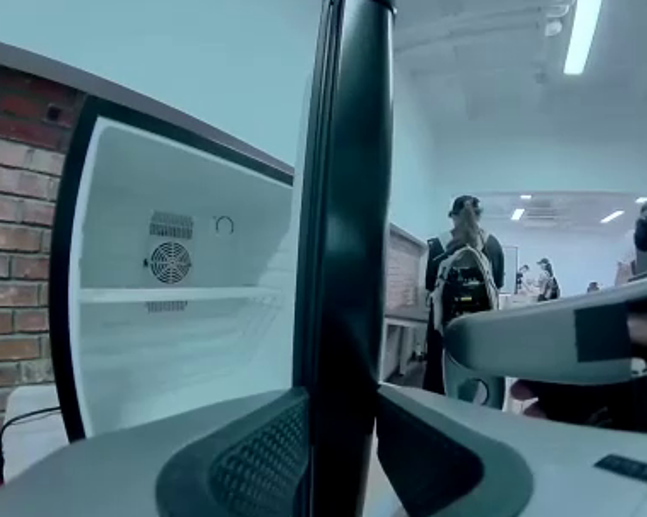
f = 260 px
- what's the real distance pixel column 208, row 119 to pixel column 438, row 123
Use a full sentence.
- The distance separating pixel column 208, row 119 and pixel column 438, row 123 is roughly 311.4 cm.
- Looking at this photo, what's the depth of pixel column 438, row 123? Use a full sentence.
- Seen from the camera, pixel column 438, row 123 lies at a depth of 283.9 cm.
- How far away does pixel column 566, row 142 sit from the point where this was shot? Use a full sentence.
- The camera sees pixel column 566, row 142 at a depth of 203.2 cm.
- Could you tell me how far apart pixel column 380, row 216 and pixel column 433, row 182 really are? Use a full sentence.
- Taking depth into account, pixel column 380, row 216 and pixel column 433, row 182 are 317.8 cm apart.
